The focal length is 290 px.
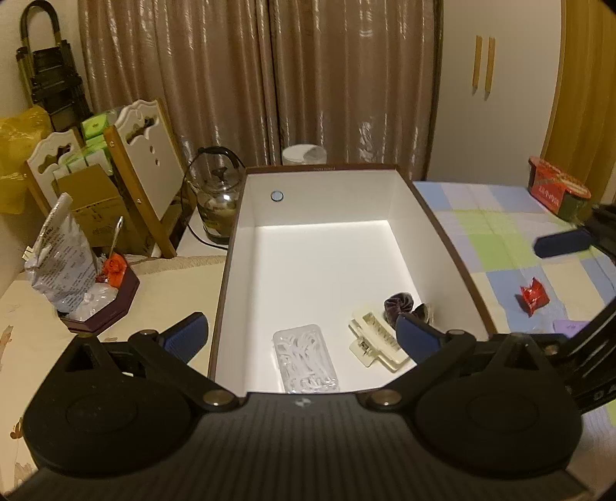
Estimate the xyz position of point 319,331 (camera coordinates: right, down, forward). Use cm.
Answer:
(1.9, 9.9, 32.2)

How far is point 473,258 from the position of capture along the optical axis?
431 mm

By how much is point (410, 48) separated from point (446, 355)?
4.888ft

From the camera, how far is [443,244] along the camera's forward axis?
30.2cm

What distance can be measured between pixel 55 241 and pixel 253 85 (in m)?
1.092

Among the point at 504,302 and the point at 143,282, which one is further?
the point at 143,282

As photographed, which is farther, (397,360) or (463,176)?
(463,176)

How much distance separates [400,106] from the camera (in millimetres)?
1290

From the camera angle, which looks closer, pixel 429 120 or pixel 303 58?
pixel 303 58

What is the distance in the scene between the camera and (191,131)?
4.427 feet

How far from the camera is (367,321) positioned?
33.9 centimetres

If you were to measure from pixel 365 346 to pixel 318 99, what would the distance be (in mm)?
1285

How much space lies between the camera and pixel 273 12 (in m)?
0.979

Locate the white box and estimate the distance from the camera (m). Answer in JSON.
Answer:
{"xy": [439, 234], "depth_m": 0.313}

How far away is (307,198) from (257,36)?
3.503ft

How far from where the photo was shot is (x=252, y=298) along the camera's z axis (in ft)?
1.264

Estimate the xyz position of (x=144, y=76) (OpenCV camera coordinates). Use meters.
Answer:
(-0.828, -0.882, 1.138)

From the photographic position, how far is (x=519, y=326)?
1.050 feet
